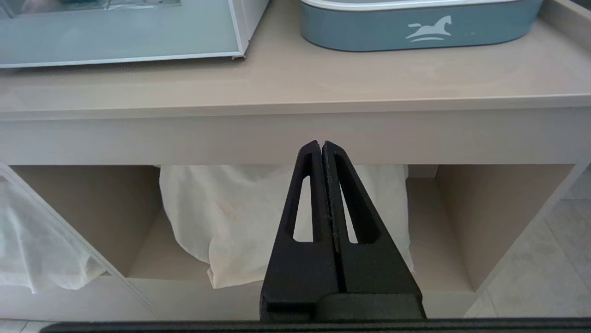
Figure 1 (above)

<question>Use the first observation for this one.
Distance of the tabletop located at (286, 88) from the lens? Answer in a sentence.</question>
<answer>The distance between the lens and the tabletop located at (286, 88) is 35.7 cm.</answer>
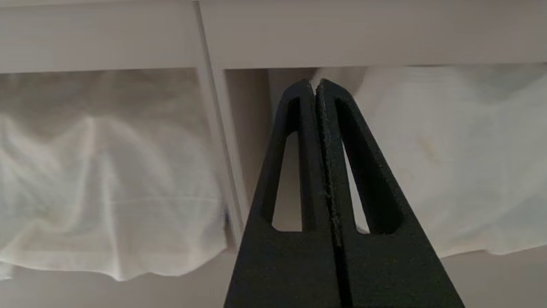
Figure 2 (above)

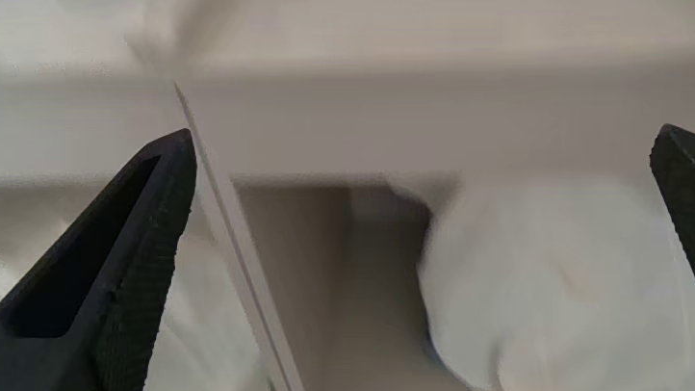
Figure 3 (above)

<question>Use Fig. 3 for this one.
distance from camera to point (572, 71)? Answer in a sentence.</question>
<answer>From the lens, point (572, 71) is about 36.0 cm away.</answer>
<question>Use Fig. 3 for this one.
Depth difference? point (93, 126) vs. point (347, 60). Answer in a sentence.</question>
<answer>The distance from the camera to point (93, 126) minus the distance to point (347, 60) comes out to 7.2 cm.</answer>
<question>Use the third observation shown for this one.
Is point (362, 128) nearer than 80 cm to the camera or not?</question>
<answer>Yes.</answer>
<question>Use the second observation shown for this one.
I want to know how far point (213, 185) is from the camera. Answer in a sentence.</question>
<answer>Looking through the camera, point (213, 185) is about 79.9 cm away.</answer>
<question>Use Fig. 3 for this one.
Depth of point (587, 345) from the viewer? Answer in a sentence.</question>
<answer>Point (587, 345) sits 65.7 cm from the camera.</answer>
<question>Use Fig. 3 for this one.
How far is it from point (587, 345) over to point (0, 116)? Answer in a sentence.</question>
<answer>Going straight from point (587, 345) to point (0, 116) covers 58.6 cm.</answer>
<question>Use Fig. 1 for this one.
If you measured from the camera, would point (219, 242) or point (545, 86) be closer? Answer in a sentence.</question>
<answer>The nearer to the camera, of point (219, 242) and point (545, 86), is point (545, 86).</answer>
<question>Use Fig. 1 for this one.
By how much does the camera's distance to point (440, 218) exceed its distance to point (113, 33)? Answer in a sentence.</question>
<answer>The camera's distance to point (440, 218) is greater than its distance to point (113, 33) by 39.0 cm.</answer>
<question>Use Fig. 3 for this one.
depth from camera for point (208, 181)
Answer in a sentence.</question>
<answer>Judging by eye, point (208, 181) is 47.5 cm from the camera.</answer>
